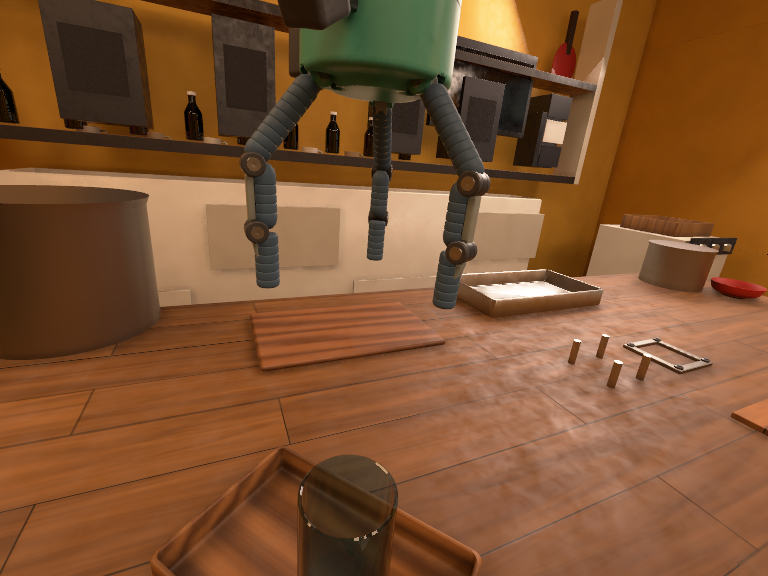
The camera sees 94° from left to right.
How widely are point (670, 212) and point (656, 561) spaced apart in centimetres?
388.1

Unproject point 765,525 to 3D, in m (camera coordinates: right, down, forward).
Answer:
(0.506, 0.315, 0.477)

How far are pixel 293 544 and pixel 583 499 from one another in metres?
0.39

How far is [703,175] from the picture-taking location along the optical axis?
3096 millimetres

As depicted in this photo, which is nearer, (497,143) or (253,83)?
(253,83)

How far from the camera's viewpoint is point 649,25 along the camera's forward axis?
11.134 ft

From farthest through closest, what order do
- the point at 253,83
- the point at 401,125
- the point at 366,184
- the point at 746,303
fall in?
the point at 366,184 > the point at 401,125 > the point at 253,83 > the point at 746,303

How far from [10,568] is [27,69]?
8.285 ft

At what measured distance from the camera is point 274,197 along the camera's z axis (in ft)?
0.77

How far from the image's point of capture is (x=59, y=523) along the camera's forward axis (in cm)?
40.6

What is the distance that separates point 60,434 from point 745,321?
6.150ft

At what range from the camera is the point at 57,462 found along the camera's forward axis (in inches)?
18.97

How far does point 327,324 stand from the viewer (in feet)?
3.02

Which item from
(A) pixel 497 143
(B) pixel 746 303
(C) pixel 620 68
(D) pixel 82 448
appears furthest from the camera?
(C) pixel 620 68

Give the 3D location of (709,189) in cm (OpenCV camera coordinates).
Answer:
(277.5, -84.0, 306.4)

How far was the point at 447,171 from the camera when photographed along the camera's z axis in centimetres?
255.9

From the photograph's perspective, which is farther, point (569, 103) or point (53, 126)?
point (569, 103)

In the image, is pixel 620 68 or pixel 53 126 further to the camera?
pixel 620 68

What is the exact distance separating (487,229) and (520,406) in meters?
2.34

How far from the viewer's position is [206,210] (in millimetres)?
2007

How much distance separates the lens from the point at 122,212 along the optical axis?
2.436 ft

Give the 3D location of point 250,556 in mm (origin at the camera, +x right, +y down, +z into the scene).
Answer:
(-142, 286, 383)

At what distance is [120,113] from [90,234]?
147.4cm
